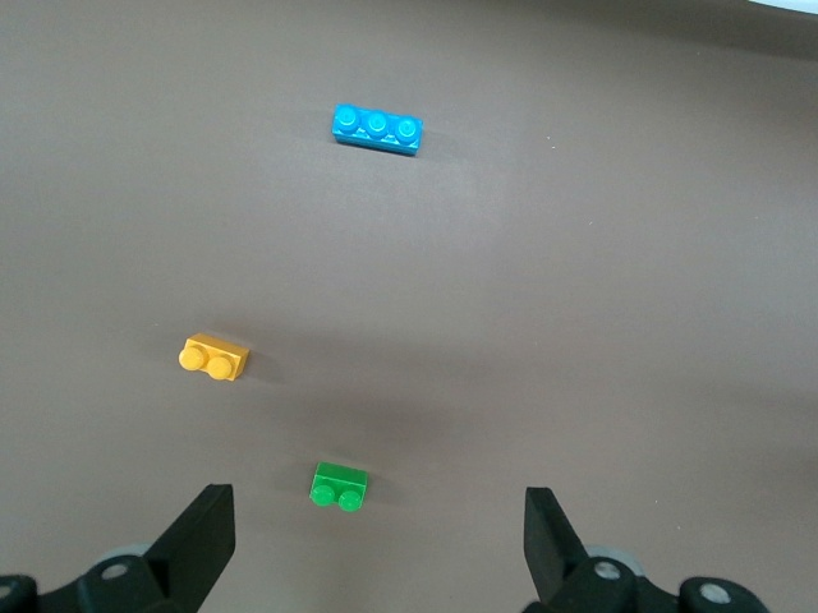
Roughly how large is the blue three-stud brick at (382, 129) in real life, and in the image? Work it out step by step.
Actual size ≈ 9.3 cm
Endpoints: (334, 121), (421, 137)
Apparent size = √((421 - 334)² + (137 - 121)²) = 88 px
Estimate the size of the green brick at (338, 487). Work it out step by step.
Actual size ≈ 6.2 cm
Endpoints: (314, 482), (365, 493)
Apparent size = √((365 - 314)² + (493 - 482)²) = 52 px
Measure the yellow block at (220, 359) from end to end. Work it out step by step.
Actual size ≈ 6.7 cm
Endpoints: (184, 348), (243, 367)
Apparent size = √((243 - 184)² + (367 - 348)²) = 62 px
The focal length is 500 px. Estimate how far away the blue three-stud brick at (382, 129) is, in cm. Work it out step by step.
Distance from the camera = focal length · actual size / apparent size = 500 · 9.3 / 88 = 52.8 cm
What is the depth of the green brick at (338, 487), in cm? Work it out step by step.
Distance from the camera = focal length · actual size / apparent size = 500 · 6.2 / 52 = 59.6 cm
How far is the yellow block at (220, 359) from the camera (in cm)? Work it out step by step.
Distance from the camera = focal length · actual size / apparent size = 500 · 6.7 / 62 = 54.0 cm
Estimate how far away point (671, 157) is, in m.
0.60
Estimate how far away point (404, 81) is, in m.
0.56
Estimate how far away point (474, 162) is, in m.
0.58
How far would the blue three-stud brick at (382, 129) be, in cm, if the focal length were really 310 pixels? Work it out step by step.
Distance from the camera = focal length · actual size / apparent size = 310 · 9.3 / 88 = 32.8 cm
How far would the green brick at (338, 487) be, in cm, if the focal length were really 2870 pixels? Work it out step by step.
Distance from the camera = focal length · actual size / apparent size = 2870 · 6.2 / 52 = 342.2 cm
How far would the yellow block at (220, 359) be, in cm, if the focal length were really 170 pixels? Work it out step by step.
Distance from the camera = focal length · actual size / apparent size = 170 · 6.7 / 62 = 18.4 cm
